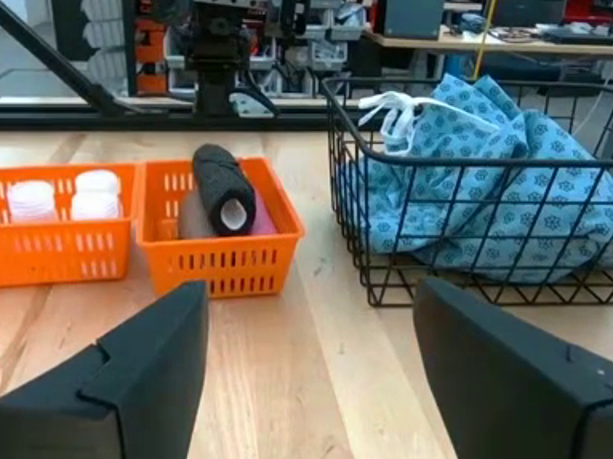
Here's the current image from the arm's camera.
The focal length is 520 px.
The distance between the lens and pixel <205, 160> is 0.40 m.
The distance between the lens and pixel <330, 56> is 2.27 m.
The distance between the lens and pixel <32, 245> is 0.34 m.
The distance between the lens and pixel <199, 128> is 0.71 m.
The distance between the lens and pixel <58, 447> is 0.04 m.
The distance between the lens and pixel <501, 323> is 0.08 m.
